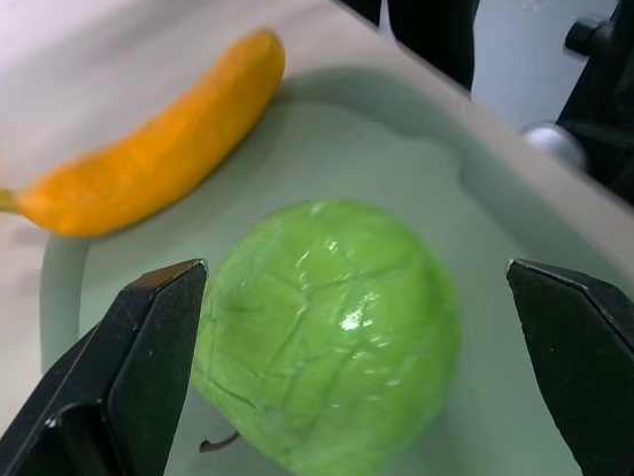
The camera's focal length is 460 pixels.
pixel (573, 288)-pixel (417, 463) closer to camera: pixel (573, 288)
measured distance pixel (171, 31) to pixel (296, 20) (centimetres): 10.0
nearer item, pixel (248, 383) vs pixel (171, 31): pixel (248, 383)
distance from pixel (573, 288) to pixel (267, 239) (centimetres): 6.8
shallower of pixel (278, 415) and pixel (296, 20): pixel (278, 415)
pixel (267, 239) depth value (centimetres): 11.4
